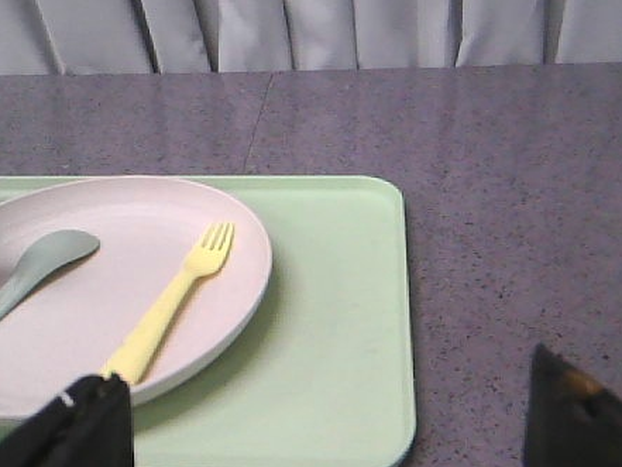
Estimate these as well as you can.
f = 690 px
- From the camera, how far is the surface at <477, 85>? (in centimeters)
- 68.2 cm
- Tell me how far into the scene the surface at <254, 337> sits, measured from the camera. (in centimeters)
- 41.2 cm
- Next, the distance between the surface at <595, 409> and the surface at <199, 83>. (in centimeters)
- 67.4 cm
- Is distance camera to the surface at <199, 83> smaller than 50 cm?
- no
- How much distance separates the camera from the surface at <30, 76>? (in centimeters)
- 76.5 cm
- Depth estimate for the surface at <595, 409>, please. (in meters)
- 0.094 m
